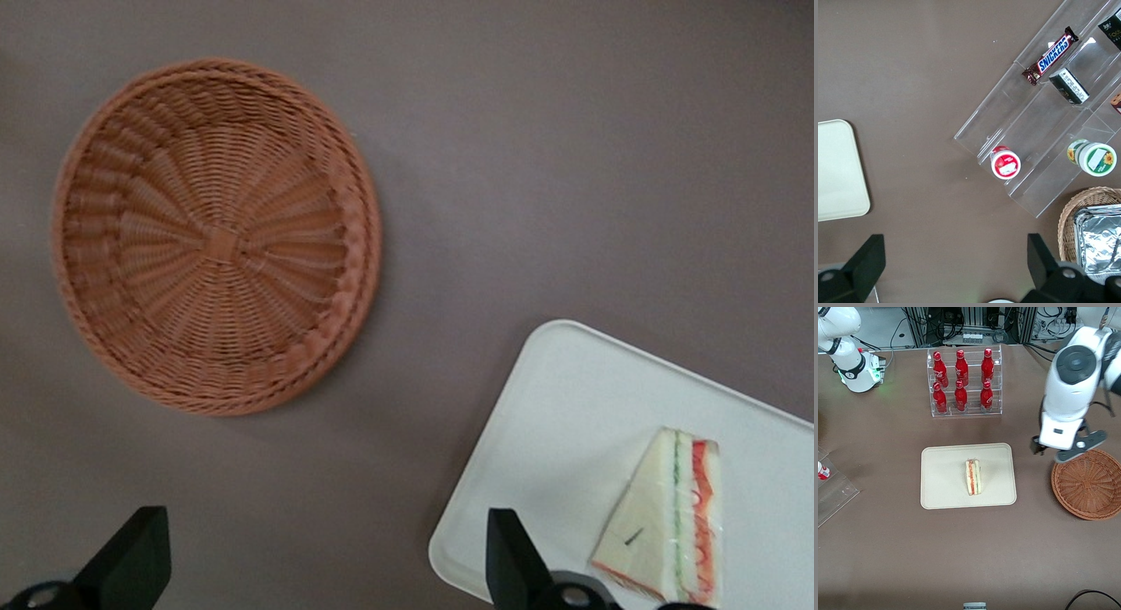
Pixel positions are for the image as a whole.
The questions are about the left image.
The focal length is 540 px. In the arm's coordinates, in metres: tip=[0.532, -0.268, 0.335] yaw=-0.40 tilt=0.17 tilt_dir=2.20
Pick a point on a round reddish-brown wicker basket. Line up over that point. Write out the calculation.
Round reddish-brown wicker basket: pixel (219, 235)
Where the gripper would land: (409, 370)
Error right in the picture ~ -0.170 m
Error up in the picture ~ 0.125 m
Picture right, in the arm's axes = (cos(yaw), sin(yaw)) = (cos(-0.40), sin(-0.40)) = (0.921, -0.389)
Picture up, in the arm's axes = (-sin(yaw), cos(yaw)) = (0.389, 0.921)
Move = error right * picture right + error up * picture up = -0.170 * (0.921, -0.389) + 0.125 * (0.389, 0.921) = (-0.108, 0.181) m
New position = tip + move = (0.532, -0.268) + (-0.108, 0.181) = (0.424, -0.087) m
Distance to move = sqrt((-0.108)**2 + 0.181**2) = 0.211 m
Lined up already (within 0.02 m)? 0.211 >= 0.02, so no
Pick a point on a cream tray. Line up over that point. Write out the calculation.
Cream tray: pixel (578, 420)
Where the gripper would land: (409, 370)
Error right in the picture ~ 0.147 m
Error up in the picture ~ -0.044 m
Picture right, in the arm's axes = (cos(yaw), sin(yaw)) = (cos(-0.40), sin(-0.40)) = (0.921, -0.389)
Picture up, in the arm's axes = (-sin(yaw), cos(yaw)) = (0.389, 0.921)
Move = error right * picture right + error up * picture up = 0.147 * (0.921, -0.389) + (-0.044) * (0.389, 0.921) = (0.118, -0.098) m
New position = tip + move = (0.532, -0.268) + (0.118, -0.098) = (0.650, -0.366) m
Distance to move = sqrt(0.118**2 + (-0.098)**2) = 0.153 m
Lined up already (within 0.02 m)? 0.153 >= 0.02, so no
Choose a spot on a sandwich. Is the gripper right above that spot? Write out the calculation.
Sandwich: pixel (664, 517)
Where the gripper would land: (409, 370)
Error right in the picture ~ 0.201 m
Error up in the picture ~ -0.108 m
Picture right, in the arm's axes = (cos(yaw), sin(yaw)) = (cos(-0.40), sin(-0.40)) = (0.921, -0.389)
Picture up, in the arm's axes = (-sin(yaw), cos(yaw)) = (0.389, 0.921)
Move = error right * picture right + error up * picture up = 0.201 * (0.921, -0.389) + (-0.108) * (0.389, 0.921) = (0.143, -0.178) m
New position = tip + move = (0.532, -0.268) + (0.143, -0.178) = (0.675, -0.446) m
Distance to move = sqrt(0.143**2 + (-0.178)**2) = 0.228 m
Lined up (within 0.02 m)? 0.228 >= 0.02, so no
